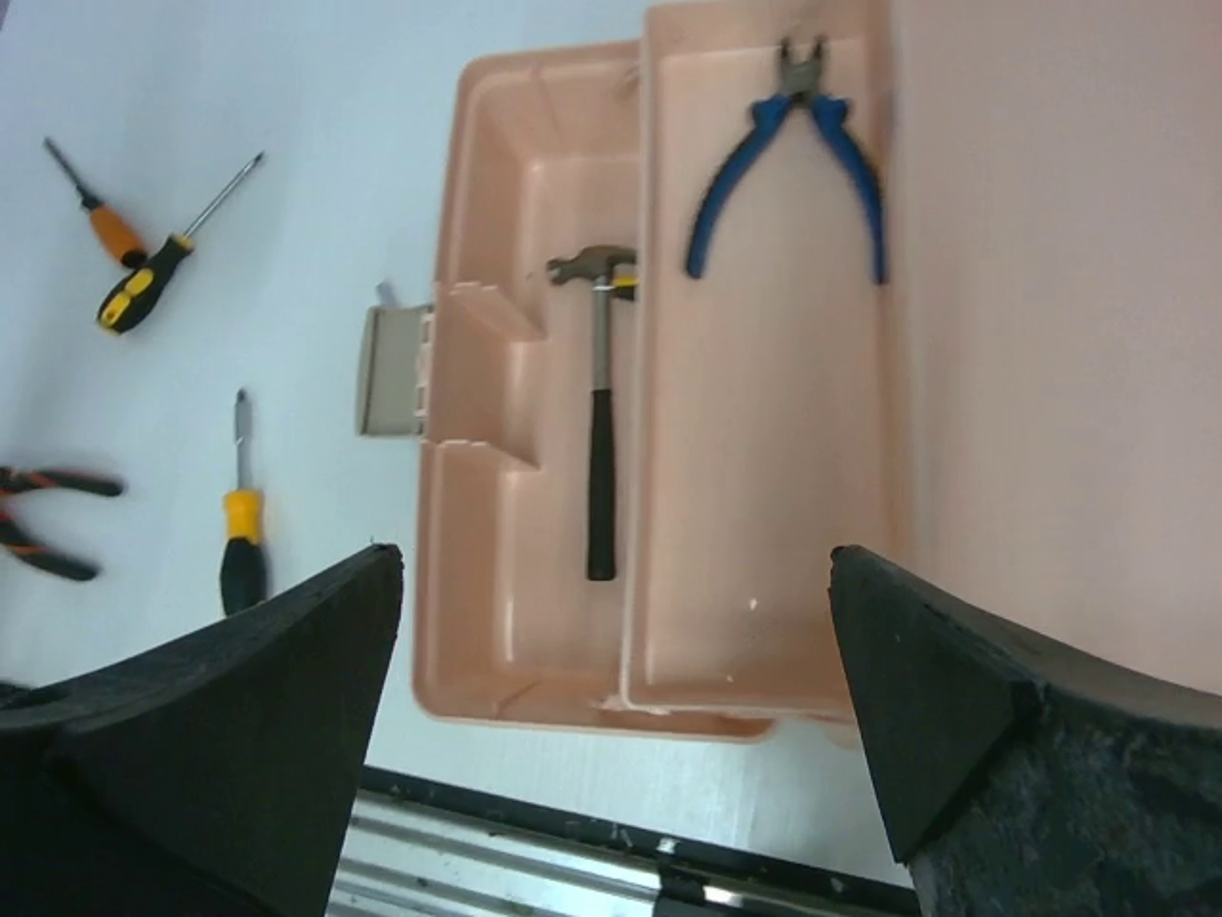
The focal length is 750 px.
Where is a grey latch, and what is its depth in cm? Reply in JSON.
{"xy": [398, 373], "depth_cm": 47.9}
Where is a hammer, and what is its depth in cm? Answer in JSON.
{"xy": [602, 409], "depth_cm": 53.2}
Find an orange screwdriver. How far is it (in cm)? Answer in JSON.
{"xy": [94, 209], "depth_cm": 64.2}
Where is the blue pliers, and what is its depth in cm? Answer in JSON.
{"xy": [829, 119], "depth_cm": 39.8}
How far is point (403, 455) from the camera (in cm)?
57.1
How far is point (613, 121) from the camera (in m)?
0.543
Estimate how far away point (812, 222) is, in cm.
40.5
